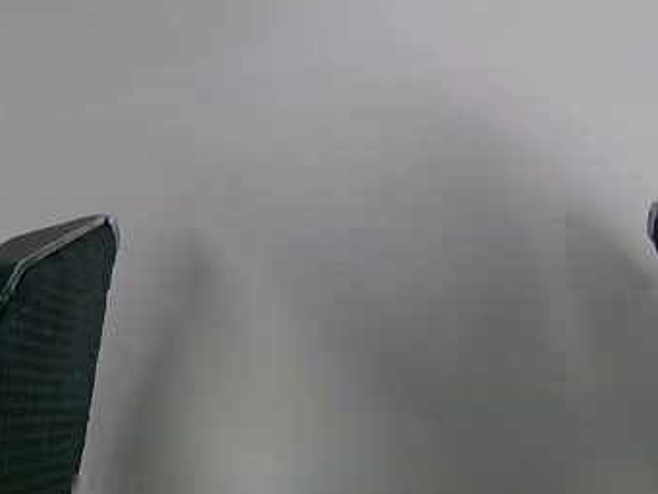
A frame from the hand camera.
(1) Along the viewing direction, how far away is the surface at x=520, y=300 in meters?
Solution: 0.114m
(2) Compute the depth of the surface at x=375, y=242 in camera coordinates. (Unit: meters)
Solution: 0.122m
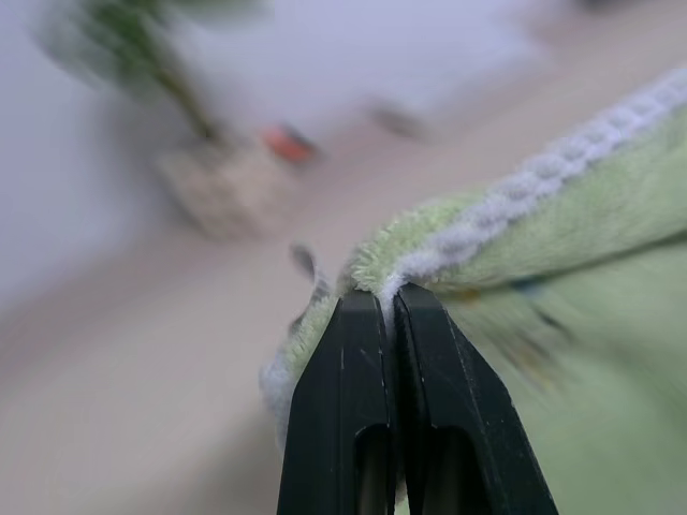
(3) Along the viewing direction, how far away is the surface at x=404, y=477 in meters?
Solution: 0.068m
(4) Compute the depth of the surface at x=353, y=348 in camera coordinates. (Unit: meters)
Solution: 0.071m
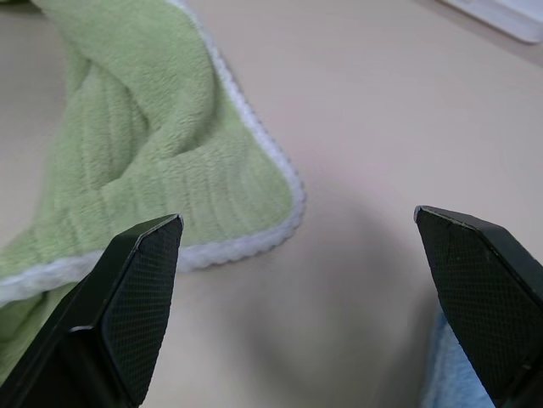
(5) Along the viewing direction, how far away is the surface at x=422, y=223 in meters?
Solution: 0.100m
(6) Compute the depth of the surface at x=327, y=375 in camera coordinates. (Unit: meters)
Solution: 0.137m
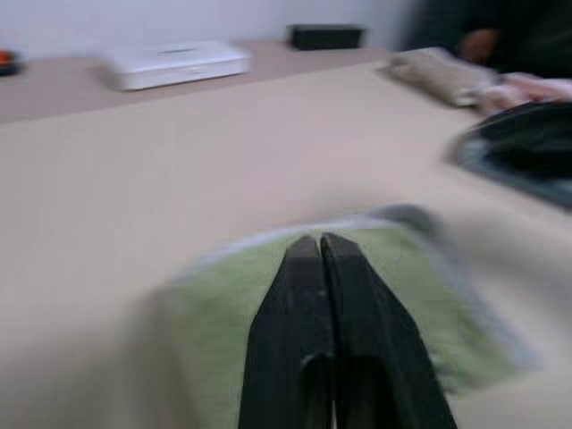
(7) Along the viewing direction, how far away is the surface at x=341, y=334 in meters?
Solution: 0.061m
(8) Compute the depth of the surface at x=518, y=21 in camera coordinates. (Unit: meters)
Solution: 0.818m
